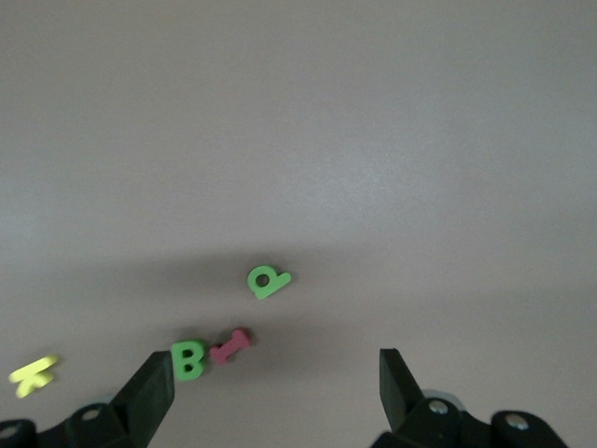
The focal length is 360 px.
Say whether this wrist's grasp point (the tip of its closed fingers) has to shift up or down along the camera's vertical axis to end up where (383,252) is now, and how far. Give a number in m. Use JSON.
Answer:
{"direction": "up", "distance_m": 0.037}

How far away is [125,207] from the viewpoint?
297 millimetres

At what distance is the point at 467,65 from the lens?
30.0 cm

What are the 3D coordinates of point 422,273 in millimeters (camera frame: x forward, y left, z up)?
(301, -101, -40)

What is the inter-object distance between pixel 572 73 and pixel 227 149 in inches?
11.67

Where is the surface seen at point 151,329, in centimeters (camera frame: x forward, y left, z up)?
(29.8, 12.3, -8.7)

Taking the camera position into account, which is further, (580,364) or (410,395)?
(580,364)

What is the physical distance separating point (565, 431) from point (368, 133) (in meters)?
0.301

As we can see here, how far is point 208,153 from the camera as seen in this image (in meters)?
0.298

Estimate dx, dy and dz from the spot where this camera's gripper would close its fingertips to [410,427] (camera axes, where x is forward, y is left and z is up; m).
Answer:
(-0.068, -0.040, 0.005)

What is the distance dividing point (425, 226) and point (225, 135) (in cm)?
18.3

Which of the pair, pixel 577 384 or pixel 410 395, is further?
pixel 577 384

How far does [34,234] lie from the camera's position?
297mm

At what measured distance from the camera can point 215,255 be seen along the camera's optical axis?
0.298 metres

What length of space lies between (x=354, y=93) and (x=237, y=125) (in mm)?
101

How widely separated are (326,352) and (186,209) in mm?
166

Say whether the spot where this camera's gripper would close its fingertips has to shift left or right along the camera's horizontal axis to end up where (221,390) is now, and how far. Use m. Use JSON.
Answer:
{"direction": "left", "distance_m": 0.055}

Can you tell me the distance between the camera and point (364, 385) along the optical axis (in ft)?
0.985

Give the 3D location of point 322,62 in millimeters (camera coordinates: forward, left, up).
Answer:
(299, -18, 136)

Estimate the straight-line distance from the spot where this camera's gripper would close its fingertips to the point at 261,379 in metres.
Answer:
0.153

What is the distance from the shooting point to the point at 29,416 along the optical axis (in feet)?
0.974

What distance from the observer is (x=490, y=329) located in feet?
0.987

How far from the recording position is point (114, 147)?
29.7 centimetres

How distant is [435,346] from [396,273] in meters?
0.069
